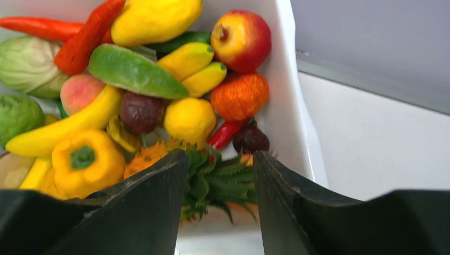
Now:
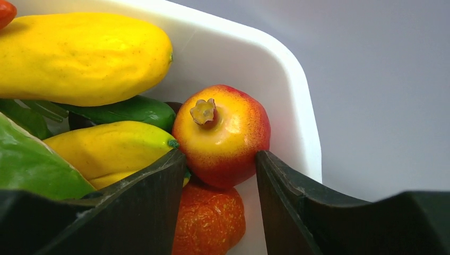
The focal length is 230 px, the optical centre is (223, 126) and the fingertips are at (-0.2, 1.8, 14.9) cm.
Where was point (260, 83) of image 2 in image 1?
[258, 2]
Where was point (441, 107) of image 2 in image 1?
out of view
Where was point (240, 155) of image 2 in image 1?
[245, 50]
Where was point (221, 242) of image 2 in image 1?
[250, 98]
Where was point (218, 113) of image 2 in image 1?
[227, 30]
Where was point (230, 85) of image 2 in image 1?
[235, 8]
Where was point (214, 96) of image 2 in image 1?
[224, 20]
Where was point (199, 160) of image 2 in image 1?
[226, 58]
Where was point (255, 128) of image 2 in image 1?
[250, 31]
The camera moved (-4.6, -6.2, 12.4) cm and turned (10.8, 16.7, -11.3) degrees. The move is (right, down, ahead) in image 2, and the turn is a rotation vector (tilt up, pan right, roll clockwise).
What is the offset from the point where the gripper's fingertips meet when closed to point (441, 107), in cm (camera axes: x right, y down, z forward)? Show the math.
Match in image 1: out of view, so can't triangulate
Depth ≈ 21.6 cm
Right of the camera ≈ 20.8 cm
Down from the camera ≈ -1.8 cm
Offset = (right, down, depth) − fingertips = (20.8, -1.8, 21.6) − (-0.2, 1.8, 14.9) = (21.0, -3.6, 6.7) cm
If I closed now, would that point be between the fingertips? no
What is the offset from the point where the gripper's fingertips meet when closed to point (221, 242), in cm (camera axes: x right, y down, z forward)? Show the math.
Match in image 1: (250, 98)
Lens distortion: small
Corrected for the turn = (250, 98) rotated by (-10.8, -16.7, 11.3) degrees = (183, 141)
Disparity in y = 141 − 242 = -101 px
Pixels from centre = 141 − 126 = 15 px
Depth = (focal length × move down − pixels from centre × move ahead) ÷ disparity = (230 × (-6.2) − 15 × 12.4) ÷ (-101) = (-1426 − 186) ÷ (-101) = -1612 ÷ (-101) = 16.0 cm
Right of the camera = (x − centre x) × depth ÷ focal length = (221 − 223) × 16.0 ÷ 230 = -0.1 cm
Down from the camera = (y − centre y) × depth ÷ focal length = (242 − 126) × 16.0 ÷ 230 = 8.1 cm
Offset = (right, down, depth) − fingertips = (-0.1, 8.1, 16.0) − (-0.2, 1.8, 14.9) = (0.1, 6.3, 1.1) cm
If I closed now, would that point be between the fingertips? no
